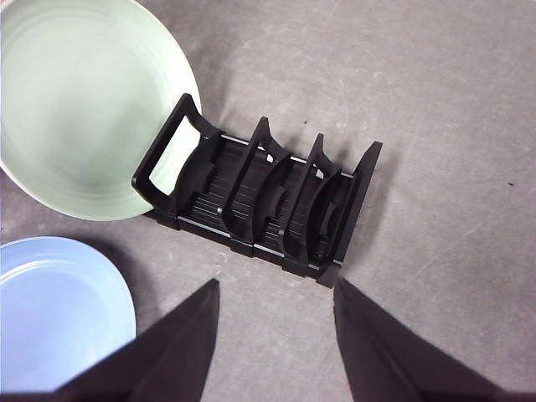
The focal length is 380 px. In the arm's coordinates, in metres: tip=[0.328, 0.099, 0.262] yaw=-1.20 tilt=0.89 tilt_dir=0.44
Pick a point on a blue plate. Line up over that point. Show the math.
Blue plate: pixel (59, 314)
Where the gripper would land: (296, 368)
Offset right in the picture: about -0.217 m
Offset up in the picture: about 0.045 m
Picture right, in the arm's axes = (cos(yaw), sin(yaw)) = (cos(-1.20), sin(-1.20)) = (0.362, -0.932)
Picture up, in the arm's axes = (-sin(yaw), cos(yaw)) = (0.932, 0.362)
Move = offset right * picture right + offset up * picture up = -0.217 * (0.362, -0.932) + 0.045 * (0.932, 0.362) = (-0.037, 0.219) m
Target = tip + move = (0.328, 0.099) + (-0.037, 0.219) = (0.291, 0.318) m
Length of the move = sqrt((-0.037)^2 + 0.219^2) = 0.222 m
Lined up before the move (within 0.02 m)? 0.222 >= 0.02, so no
